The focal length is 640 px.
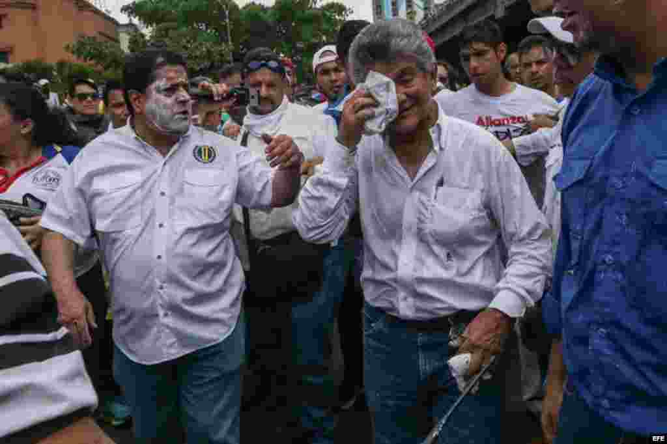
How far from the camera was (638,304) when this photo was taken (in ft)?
5.10

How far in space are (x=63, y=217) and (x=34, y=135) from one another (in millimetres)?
1119

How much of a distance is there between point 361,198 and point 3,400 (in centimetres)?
169

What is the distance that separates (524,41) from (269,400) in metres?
3.50

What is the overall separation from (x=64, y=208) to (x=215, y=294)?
0.78 meters

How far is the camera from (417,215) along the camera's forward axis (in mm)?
2371

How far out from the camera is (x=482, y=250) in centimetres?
239

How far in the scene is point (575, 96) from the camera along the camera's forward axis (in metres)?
1.91

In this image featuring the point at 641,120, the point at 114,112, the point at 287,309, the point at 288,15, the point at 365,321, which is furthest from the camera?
the point at 288,15

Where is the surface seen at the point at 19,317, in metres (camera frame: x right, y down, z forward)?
(-0.53, 0.16, 1.08)

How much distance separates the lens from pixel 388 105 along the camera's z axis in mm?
2258

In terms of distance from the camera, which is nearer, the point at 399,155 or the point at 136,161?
the point at 399,155

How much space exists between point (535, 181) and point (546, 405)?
235 centimetres

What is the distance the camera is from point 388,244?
97.1 inches

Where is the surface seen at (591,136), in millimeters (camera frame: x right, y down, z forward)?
(699, -232, 1725)

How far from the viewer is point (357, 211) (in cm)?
337

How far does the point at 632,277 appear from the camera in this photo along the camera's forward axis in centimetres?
156

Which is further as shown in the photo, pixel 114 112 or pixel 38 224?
pixel 114 112

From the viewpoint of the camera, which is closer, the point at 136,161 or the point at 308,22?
the point at 136,161

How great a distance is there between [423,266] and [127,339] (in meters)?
1.45

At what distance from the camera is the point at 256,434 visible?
4.21 metres

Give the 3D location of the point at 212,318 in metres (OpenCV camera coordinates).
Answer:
(-0.55, 0.44, 2.89)

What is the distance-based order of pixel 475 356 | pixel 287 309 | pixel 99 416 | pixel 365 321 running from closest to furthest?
pixel 475 356, pixel 365 321, pixel 287 309, pixel 99 416
